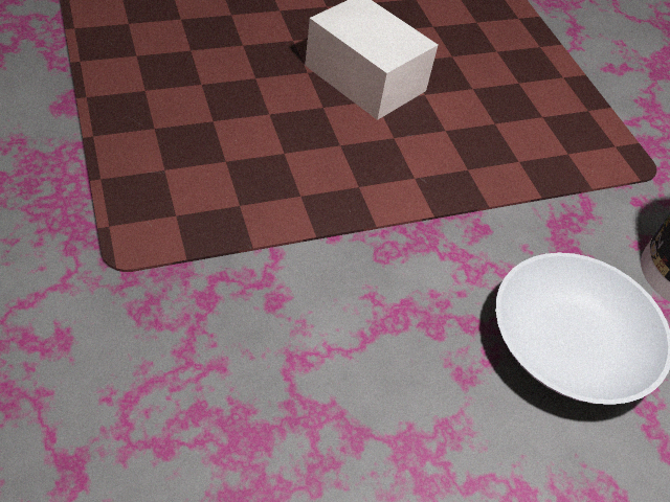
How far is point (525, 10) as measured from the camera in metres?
0.703

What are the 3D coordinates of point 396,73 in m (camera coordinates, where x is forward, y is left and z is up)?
(0.559, -0.046, 0.132)

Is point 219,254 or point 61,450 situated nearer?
point 61,450

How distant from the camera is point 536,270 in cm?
48.5

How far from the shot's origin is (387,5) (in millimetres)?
683

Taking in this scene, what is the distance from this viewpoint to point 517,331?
1.534ft

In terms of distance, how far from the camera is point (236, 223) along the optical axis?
50.2 cm

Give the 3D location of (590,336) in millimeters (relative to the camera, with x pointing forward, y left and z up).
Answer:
(475, -162, -54)

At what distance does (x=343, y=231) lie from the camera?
1.667 feet

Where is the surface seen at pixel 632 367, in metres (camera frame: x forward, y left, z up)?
(0.458, -0.182, -0.071)

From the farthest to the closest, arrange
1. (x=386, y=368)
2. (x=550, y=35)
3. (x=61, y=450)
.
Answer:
(x=550, y=35)
(x=386, y=368)
(x=61, y=450)

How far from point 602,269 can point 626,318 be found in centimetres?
3.5

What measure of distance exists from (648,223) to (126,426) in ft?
1.276

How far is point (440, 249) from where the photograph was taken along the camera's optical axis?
0.511 metres

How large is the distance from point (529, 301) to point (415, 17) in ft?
1.036

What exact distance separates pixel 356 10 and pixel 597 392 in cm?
34.1

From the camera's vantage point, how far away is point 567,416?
0.441 meters

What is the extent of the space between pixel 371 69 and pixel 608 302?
9.36 inches

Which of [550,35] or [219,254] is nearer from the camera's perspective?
[219,254]

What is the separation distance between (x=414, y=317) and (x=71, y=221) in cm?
23.1

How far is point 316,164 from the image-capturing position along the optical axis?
54.5 centimetres

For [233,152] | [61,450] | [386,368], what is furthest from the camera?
[233,152]
